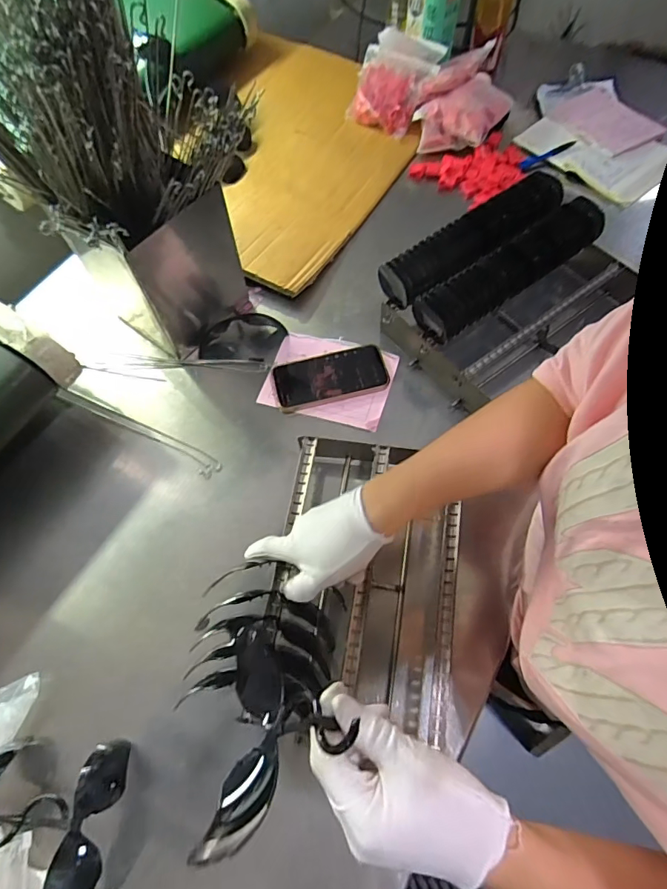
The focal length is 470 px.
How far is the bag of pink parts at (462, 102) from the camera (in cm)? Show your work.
Opposite edges: (473, 49), (473, 148)
Physical span ≈ 18.3 cm
Span in pixels = 148 − 49 = 99 px
Depth = focal length × physical span ÷ span in pixels = 470 × 18.3 ÷ 99 = 86.9 cm
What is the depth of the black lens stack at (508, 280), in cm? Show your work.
Opposite edges: (420, 330), (601, 209)
Physical span ≈ 29.1 cm
Span in pixels = √((601 − 420)² + (330 − 209)²) = 218 px
Depth = focal length × physical span ÷ span in pixels = 470 × 29.1 ÷ 218 = 62.7 cm
